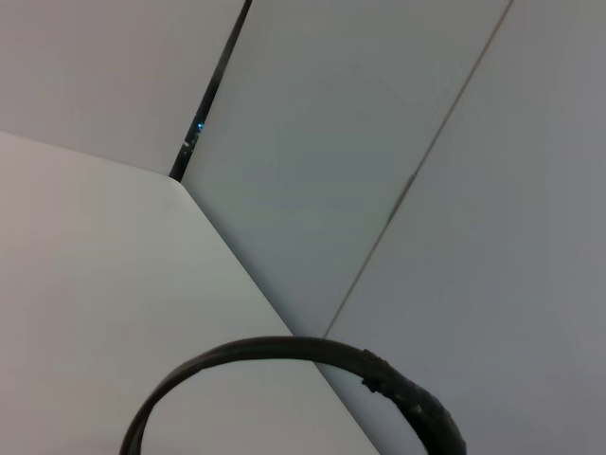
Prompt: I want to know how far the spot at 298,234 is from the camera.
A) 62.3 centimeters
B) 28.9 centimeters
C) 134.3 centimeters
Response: A) 62.3 centimeters

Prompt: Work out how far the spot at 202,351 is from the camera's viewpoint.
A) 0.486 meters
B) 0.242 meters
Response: A) 0.486 meters

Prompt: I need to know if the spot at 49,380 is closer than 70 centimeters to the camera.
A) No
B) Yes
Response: B) Yes

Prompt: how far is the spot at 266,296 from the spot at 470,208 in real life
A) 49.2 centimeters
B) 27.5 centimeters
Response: B) 27.5 centimeters

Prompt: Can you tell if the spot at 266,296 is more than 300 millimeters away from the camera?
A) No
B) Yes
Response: B) Yes

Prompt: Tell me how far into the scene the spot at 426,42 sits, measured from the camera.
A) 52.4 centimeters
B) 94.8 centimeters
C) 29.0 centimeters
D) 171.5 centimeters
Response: A) 52.4 centimeters

